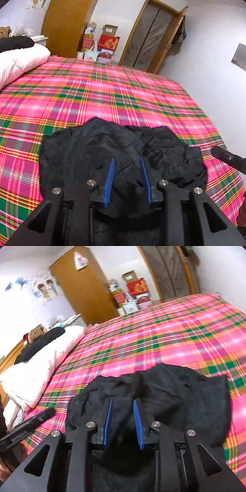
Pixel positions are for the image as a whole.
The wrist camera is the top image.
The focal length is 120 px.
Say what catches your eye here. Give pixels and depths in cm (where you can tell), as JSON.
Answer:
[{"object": "plaid bedspread", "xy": [108, 91], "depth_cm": 61.4}, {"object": "white quilt", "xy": [4, 69]}, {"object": "black garment", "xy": [120, 151]}]

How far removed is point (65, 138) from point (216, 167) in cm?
64.2

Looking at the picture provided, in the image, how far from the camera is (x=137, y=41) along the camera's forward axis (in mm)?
2370

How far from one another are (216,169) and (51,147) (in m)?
0.664

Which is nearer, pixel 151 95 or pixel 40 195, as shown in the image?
pixel 40 195

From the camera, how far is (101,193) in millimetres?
66

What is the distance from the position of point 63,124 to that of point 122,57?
2.595 meters

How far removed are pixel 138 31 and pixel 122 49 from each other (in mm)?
688

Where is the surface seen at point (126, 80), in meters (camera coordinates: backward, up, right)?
(-0.808, 0.313, 0.025)

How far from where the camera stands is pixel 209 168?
0.395 m

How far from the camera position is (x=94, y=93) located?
55.2 cm

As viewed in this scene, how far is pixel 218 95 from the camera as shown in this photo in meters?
1.083

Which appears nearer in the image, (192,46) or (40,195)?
(40,195)

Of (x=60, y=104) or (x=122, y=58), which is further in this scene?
(x=122, y=58)

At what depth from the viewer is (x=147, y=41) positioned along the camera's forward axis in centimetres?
238.8

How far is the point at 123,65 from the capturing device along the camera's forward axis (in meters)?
2.772

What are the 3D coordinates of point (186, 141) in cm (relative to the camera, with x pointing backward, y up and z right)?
(-49.5, -8.4, 30.6)

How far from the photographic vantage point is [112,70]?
0.895 meters
